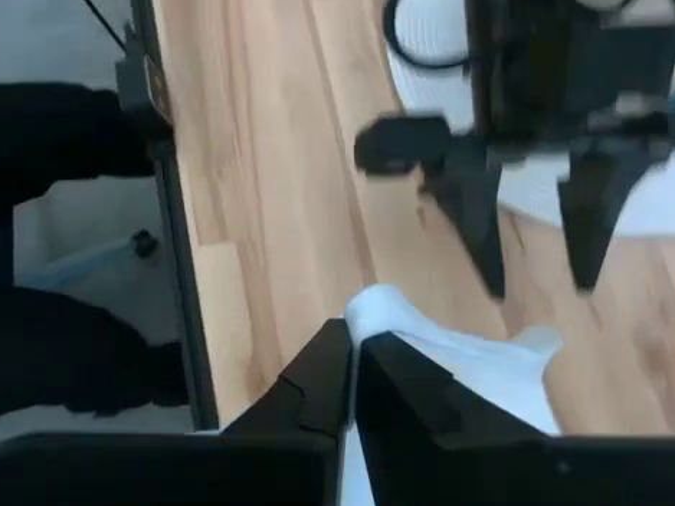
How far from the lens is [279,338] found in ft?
1.182

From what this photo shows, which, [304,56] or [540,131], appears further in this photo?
[304,56]

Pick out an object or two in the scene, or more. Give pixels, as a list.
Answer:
- napkin (374, 306)

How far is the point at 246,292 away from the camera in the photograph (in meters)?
0.366

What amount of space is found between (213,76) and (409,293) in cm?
24.9

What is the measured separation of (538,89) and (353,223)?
0.590 feet

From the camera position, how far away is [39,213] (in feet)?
3.727

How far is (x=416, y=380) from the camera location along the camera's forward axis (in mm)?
73

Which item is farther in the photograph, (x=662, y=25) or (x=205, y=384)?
(x=205, y=384)

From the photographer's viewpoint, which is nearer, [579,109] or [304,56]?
[579,109]

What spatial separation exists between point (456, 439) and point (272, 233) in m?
0.328

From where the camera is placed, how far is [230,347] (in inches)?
14.11

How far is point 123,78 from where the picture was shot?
340 mm

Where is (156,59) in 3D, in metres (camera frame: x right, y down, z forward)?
(-0.161, -0.171, 0.402)

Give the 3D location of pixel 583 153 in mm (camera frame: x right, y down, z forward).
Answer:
(134, -55, 266)

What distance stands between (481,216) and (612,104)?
0.258 feet

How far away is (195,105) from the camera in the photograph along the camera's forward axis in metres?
0.394

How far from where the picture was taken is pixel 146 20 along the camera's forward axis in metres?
0.409
